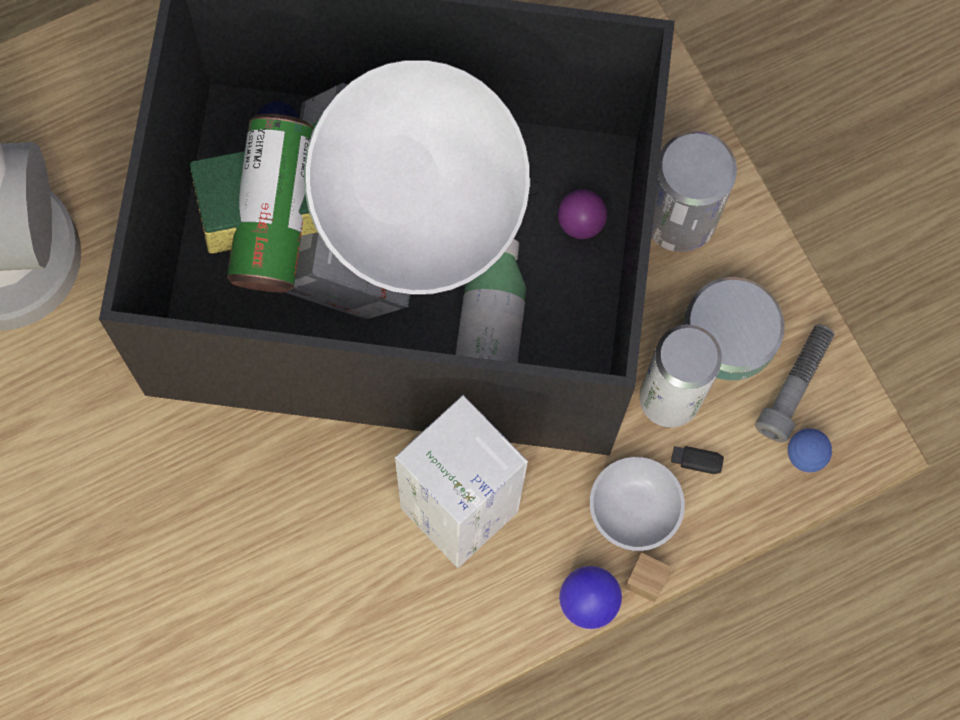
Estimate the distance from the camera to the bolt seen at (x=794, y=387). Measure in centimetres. 157 centimetres
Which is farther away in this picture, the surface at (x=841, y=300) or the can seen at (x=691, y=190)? the surface at (x=841, y=300)
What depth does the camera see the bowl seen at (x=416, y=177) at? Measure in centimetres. 149 centimetres
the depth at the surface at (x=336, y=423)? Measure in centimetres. 158 centimetres
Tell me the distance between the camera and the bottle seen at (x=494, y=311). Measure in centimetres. 155 centimetres
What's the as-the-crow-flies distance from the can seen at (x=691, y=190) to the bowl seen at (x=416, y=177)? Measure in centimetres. 23 centimetres
